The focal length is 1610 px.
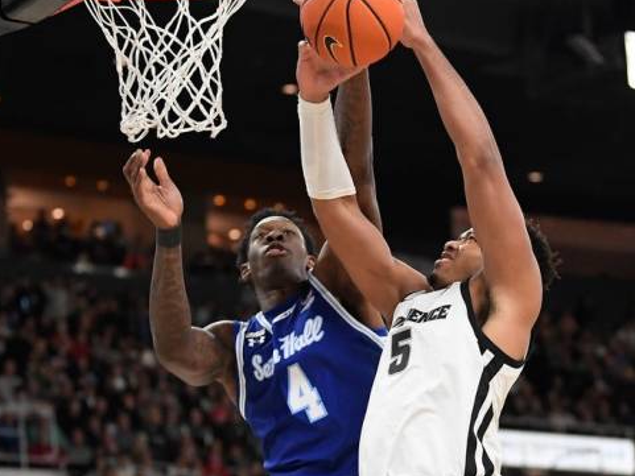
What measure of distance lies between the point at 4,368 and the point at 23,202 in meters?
9.55

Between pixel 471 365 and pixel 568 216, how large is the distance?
27.2 meters

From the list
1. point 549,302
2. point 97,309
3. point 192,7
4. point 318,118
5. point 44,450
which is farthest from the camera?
point 549,302

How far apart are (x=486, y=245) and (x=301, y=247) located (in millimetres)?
1133

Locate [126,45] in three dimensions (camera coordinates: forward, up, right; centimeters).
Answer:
(659, 79, -78)

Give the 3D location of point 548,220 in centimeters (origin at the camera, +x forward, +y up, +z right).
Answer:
(3137, 33, 448)

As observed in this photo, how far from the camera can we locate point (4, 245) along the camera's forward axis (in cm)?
2593

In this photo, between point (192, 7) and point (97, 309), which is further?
point (97, 309)

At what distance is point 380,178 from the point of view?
91.9ft

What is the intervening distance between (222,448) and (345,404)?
13970mm

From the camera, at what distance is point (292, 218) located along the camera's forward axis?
19.1 feet

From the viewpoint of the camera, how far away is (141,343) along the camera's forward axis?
22.2m

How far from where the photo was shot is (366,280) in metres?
5.06

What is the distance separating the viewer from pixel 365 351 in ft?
17.5

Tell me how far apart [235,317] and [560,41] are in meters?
8.86

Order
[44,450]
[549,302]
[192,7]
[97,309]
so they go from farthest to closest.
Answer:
[549,302] > [97,309] > [44,450] > [192,7]

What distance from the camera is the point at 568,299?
3000 cm

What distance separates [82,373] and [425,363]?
15.4 meters

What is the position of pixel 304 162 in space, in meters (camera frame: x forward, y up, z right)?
(4.99, 0.23, -0.04)

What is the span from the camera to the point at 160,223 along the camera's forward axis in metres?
5.71

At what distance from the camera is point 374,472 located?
463cm

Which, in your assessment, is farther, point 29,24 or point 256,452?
point 256,452
